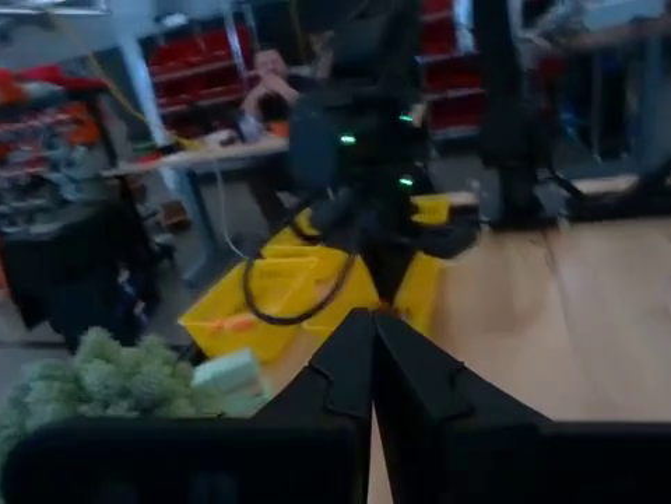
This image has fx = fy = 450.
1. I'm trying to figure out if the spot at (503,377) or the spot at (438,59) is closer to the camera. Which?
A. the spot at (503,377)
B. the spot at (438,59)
A.
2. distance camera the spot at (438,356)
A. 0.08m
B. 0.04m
A.
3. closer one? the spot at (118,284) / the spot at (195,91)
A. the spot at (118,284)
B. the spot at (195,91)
A.
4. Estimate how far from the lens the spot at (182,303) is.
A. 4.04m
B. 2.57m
B.
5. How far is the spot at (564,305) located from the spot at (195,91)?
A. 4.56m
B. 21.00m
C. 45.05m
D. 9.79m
A.
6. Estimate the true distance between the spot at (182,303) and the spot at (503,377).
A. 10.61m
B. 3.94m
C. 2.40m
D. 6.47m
C.
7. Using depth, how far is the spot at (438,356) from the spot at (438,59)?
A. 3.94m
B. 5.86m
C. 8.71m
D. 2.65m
A.
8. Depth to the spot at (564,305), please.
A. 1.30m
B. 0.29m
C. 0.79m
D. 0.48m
D.
